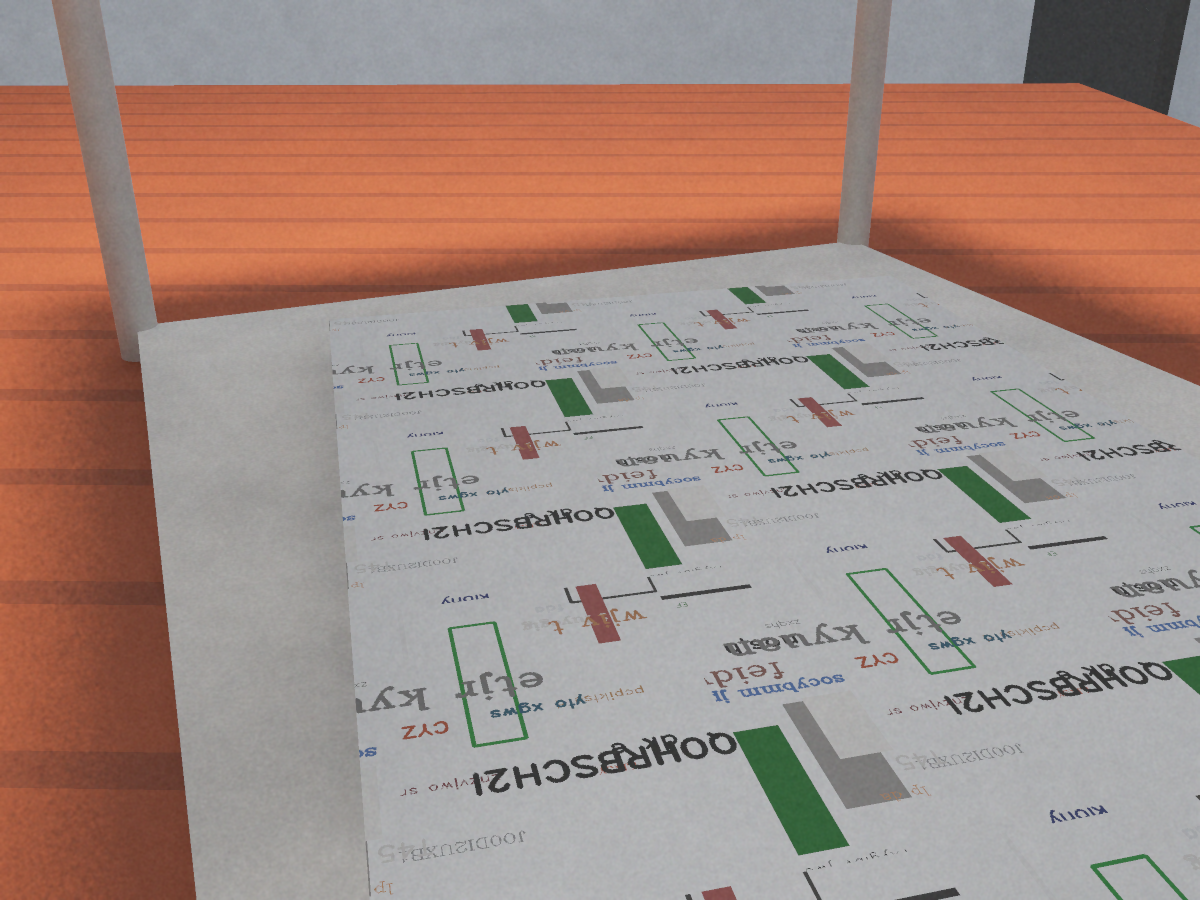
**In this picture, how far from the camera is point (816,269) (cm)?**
38.2 cm

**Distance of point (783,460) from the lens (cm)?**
22.5 cm

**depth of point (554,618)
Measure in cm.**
17.4 cm

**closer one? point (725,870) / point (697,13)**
point (725,870)

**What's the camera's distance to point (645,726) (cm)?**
15.1 cm

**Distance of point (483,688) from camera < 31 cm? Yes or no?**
yes

